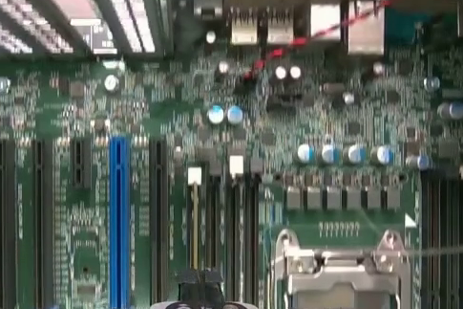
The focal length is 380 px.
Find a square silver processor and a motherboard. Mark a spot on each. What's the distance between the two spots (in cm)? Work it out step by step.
Square silver processor: at (359, 288), depth: about 19.5 cm
Motherboard: at (113, 175), depth: about 19.3 cm
Gap across the image: about 14.1 cm
Depth gap = 19.5 - 19.3 = 0.2 cm
Distance = sqrt(gap across the image^2 + depth gap^2) = sqrt(14.1^2 + 0.2^2) = 14.1 cm
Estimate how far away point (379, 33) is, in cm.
17.1
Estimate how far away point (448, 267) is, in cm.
19.7
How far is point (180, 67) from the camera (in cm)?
20.1
